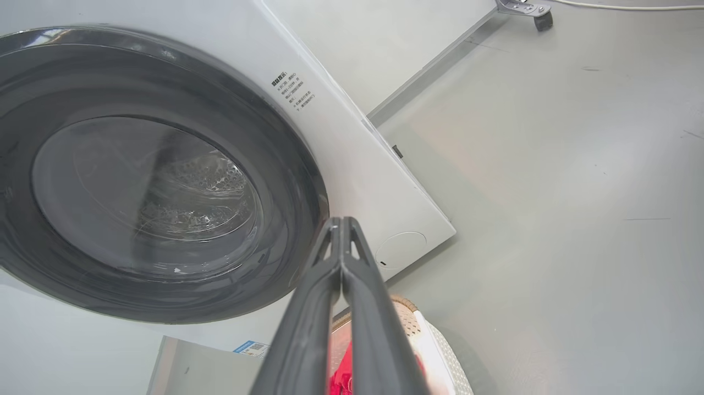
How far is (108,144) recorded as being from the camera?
0.338m

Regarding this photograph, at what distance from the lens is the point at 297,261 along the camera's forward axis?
1.474ft

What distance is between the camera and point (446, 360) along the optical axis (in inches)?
14.16

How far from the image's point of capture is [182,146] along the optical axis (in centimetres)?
36.9
